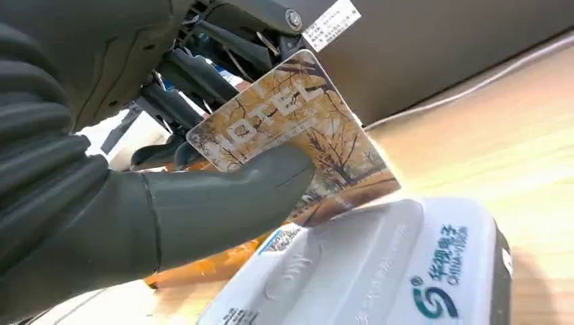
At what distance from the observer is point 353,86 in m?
0.359

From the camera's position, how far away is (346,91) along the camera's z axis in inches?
14.48

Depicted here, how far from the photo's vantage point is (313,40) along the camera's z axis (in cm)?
33.7
